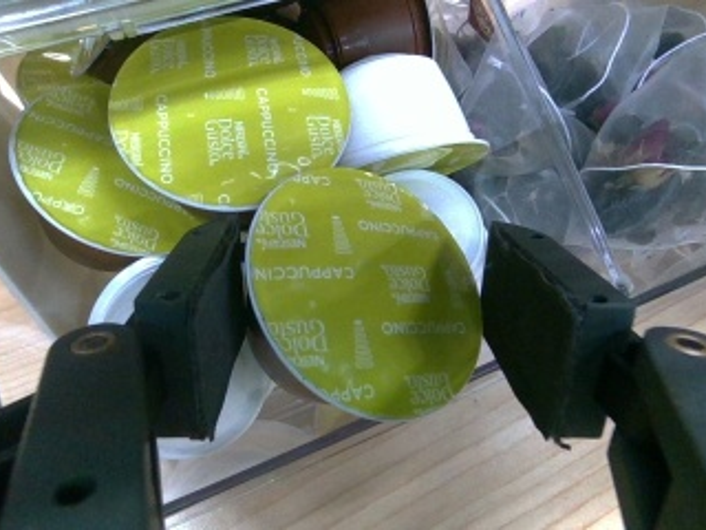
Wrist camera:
**Question:** Depth of the green-lidded capsule at (x=365, y=292) from the viewer, in millimeters? Answer in a sentence.
**Answer:** The range from the camera to the green-lidded capsule at (x=365, y=292) is 82 mm.

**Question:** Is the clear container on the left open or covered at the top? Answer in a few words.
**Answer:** Open at the top

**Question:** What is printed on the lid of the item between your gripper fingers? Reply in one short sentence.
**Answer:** It has a repeating pattern of pale lettering, including the words "Cappuccino" and "Nescafé Dolce Gusto".

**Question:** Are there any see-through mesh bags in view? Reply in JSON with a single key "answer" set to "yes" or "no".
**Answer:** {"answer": "yes"}

**Question:** If you measured from the camera, would the point at (x=418, y=391) or the point at (x=36, y=361) be closer? Answer in a sentence.
**Answer:** In this photo, of the point at (x=418, y=391) and the point at (x=36, y=361), the one closer to the camera is the point at (x=418, y=391).

